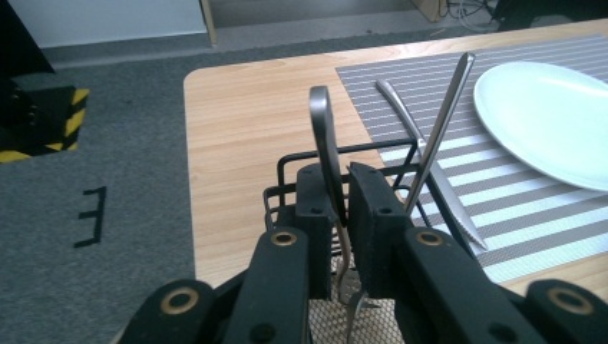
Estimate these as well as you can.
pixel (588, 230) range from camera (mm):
284
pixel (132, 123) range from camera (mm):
1125
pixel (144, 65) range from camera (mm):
1317
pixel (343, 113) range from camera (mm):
360
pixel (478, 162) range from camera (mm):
325
